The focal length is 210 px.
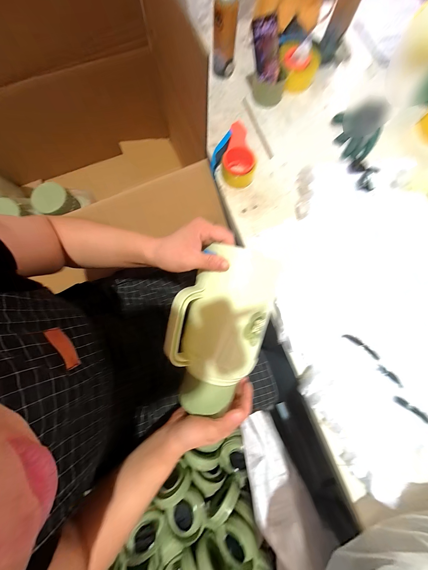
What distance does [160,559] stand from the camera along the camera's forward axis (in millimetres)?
681

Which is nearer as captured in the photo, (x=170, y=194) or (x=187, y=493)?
(x=170, y=194)

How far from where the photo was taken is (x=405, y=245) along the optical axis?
1.731ft

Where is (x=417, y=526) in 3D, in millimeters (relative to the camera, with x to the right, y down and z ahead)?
(352, 419, 360)

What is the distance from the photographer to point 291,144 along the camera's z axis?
0.60 m

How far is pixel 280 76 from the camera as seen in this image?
0.58m

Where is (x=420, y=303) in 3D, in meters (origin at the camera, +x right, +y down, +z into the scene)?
(0.495, 0.045, 0.498)

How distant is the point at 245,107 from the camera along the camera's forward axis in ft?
2.05

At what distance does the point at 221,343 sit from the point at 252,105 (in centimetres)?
71.8

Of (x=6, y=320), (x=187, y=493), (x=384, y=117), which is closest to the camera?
(x=6, y=320)

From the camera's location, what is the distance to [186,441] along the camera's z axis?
30.4 centimetres

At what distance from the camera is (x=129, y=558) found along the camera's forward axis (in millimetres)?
654

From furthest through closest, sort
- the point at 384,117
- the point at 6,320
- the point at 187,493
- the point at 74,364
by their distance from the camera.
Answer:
the point at 187,493 → the point at 384,117 → the point at 74,364 → the point at 6,320

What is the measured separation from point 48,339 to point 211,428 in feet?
0.80

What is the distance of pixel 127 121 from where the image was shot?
718 mm

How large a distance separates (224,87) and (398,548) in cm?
112.6

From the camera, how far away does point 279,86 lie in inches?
23.77

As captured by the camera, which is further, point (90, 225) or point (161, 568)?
point (161, 568)

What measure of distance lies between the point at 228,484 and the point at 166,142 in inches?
54.66

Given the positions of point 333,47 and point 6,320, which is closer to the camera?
point 6,320

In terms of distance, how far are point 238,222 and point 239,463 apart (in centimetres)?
84.1

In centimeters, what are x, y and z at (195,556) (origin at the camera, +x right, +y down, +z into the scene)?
(-5.7, 85.6, 65.5)

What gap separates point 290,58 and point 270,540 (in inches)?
50.43
